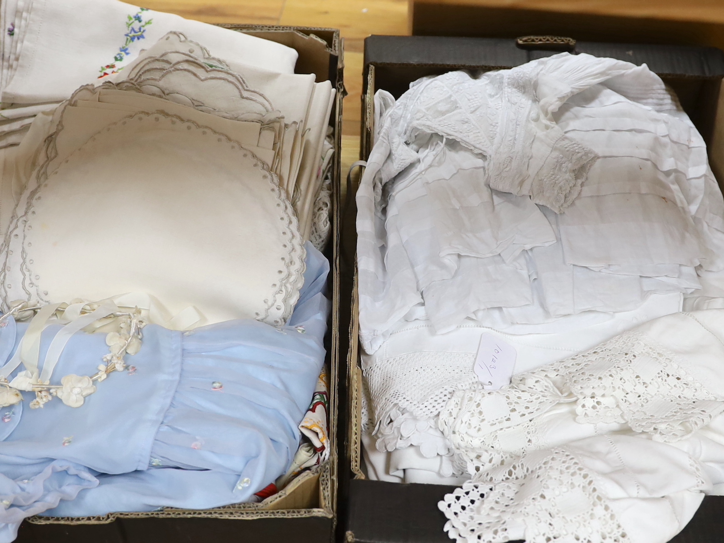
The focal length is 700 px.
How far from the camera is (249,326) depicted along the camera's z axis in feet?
2.70

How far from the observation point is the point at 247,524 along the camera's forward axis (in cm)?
71

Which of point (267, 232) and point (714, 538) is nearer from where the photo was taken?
point (714, 538)

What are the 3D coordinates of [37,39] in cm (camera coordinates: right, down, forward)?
(-50, -36, 108)

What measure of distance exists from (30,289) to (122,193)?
16 centimetres

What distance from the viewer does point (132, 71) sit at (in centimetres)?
103

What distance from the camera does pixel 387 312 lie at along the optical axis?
0.91 meters

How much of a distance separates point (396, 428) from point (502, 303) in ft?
0.70

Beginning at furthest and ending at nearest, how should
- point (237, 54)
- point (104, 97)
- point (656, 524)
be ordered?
point (237, 54) > point (104, 97) > point (656, 524)

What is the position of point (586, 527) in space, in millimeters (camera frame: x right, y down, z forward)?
(213, 244, 671)

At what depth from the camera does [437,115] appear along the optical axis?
104 centimetres

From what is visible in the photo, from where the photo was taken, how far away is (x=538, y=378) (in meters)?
0.82

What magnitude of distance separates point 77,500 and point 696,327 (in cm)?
72

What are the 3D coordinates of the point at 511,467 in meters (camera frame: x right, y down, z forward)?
(0.16, 0.21, 0.75)

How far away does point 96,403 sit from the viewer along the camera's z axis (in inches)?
29.7

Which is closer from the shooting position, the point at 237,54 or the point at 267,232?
the point at 267,232

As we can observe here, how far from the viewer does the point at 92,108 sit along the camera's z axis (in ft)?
3.17

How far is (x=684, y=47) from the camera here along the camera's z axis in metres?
1.16

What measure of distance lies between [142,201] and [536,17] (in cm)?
76

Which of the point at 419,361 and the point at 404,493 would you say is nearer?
the point at 404,493

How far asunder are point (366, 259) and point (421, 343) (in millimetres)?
140

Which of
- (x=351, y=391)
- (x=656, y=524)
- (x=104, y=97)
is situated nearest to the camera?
(x=656, y=524)

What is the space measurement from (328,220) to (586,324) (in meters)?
0.40
